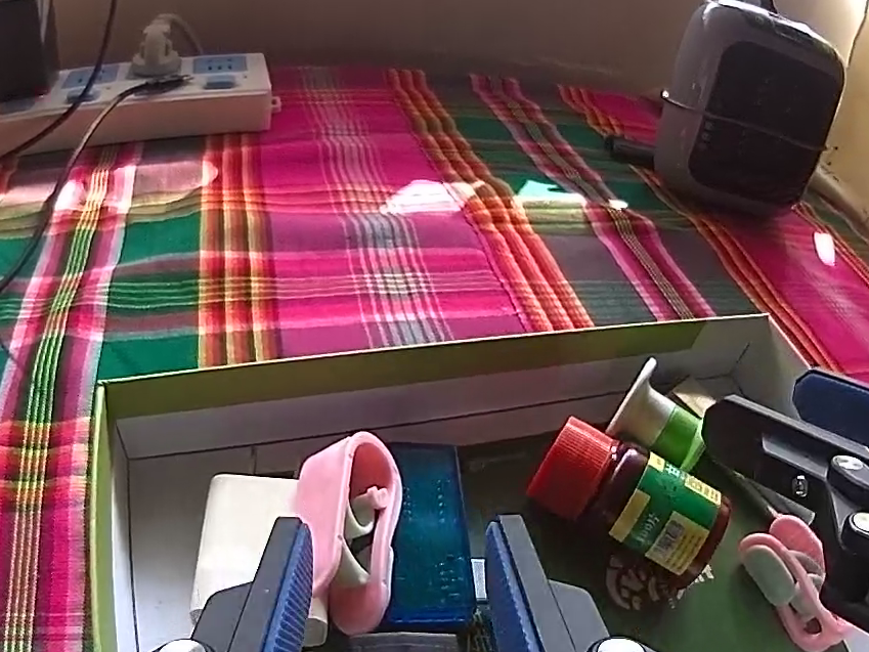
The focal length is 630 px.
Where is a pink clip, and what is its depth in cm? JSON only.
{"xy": [357, 464], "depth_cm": 15.8}
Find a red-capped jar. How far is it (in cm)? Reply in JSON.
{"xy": [659, 515], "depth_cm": 15.8}
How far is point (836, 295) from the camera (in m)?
0.321
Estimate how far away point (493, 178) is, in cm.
33.5
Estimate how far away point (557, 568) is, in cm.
17.6
